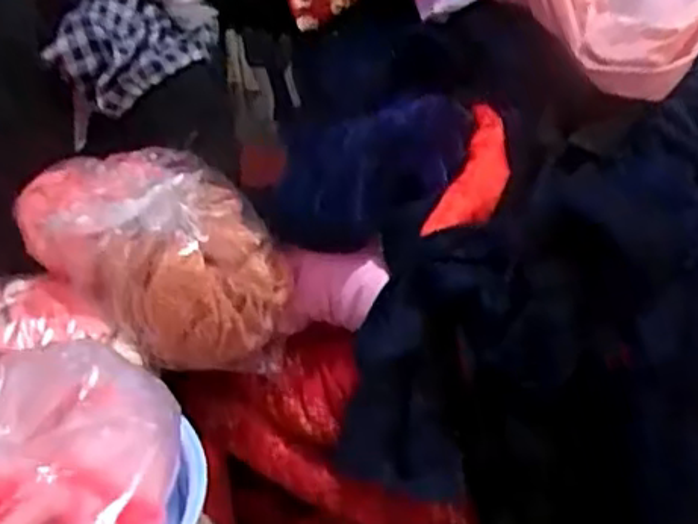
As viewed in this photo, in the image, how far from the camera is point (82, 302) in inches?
31.32

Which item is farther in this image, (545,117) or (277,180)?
(277,180)

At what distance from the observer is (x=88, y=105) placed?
34.21 inches

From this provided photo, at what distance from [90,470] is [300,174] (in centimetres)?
38.9

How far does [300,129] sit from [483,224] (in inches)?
9.23

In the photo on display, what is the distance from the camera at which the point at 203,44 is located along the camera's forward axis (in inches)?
35.00

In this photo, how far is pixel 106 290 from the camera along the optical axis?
31.58 inches

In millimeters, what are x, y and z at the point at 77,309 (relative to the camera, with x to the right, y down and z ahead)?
(-236, 42, 784)

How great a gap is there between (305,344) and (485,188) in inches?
8.98

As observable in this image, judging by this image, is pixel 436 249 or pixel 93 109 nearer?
pixel 436 249

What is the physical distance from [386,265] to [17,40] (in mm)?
422

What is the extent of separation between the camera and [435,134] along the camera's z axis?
82.0 centimetres

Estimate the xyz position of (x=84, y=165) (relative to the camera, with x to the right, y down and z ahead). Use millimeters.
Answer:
(-234, -85, 794)

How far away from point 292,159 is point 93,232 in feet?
0.694

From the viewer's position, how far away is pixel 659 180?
74.7 centimetres

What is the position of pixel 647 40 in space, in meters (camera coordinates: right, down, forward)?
(0.248, -0.185, 0.730)

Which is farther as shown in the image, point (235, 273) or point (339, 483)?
point (339, 483)

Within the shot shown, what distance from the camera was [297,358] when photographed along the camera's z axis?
857mm

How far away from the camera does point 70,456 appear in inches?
23.13

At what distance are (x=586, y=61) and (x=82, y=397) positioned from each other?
1.585 ft

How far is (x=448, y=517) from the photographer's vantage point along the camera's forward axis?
0.921 meters
